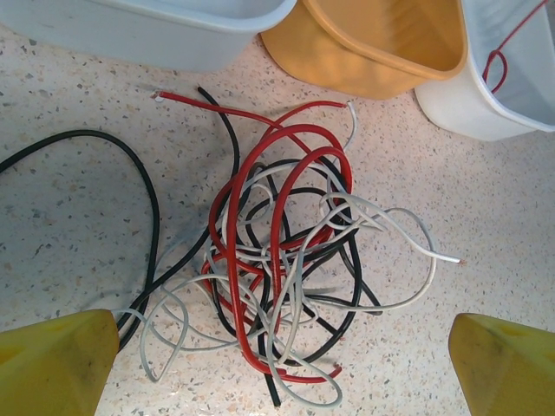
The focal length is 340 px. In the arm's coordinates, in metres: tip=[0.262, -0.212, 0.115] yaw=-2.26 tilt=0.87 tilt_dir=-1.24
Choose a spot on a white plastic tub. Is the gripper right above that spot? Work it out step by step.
White plastic tub: at (187, 35)
Where the gripper would land: (181, 311)
Error right in the picture ~ -0.020 m
Error up in the picture ~ 0.125 m
Picture right, in the arm's axes = (cos(yaw), sin(yaw)) = (cos(-2.26), sin(-2.26)) = (-0.636, -0.772)
Picture up, in the arm's axes = (-sin(yaw), cos(yaw)) = (0.772, -0.636)
Move = error right * picture right + error up * picture up = -0.020 * (-0.636, -0.772) + 0.125 * (0.772, -0.636) = (0.109, -0.064) m
Goal = tip + move = (0.262, -0.212) + (0.109, -0.064) = (0.371, -0.276) m
Distance to move = sqrt(0.109**2 + (-0.064)**2) = 0.126 m
Lined up (within 0.02 m)? 0.126 >= 0.02, so no
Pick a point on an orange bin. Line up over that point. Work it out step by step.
Orange bin: at (365, 48)
Where the gripper would land: (181, 311)
Error right in the picture ~ 0.078 m
Error up in the picture ~ 0.147 m
Picture right, in the arm's axes = (cos(yaw), sin(yaw)) = (cos(-2.26), sin(-2.26)) = (-0.636, -0.772)
Picture up, in the arm's axes = (-sin(yaw), cos(yaw)) = (0.772, -0.636)
Move = error right * picture right + error up * picture up = 0.078 * (-0.636, -0.772) + 0.147 * (0.772, -0.636) = (0.064, -0.154) m
Goal = tip + move = (0.262, -0.212) + (0.064, -0.154) = (0.326, -0.366) m
Distance to move = sqrt(0.064**2 + (-0.154)**2) = 0.167 m
Lined up before the move (within 0.02 m)? 0.167 >= 0.02, so no
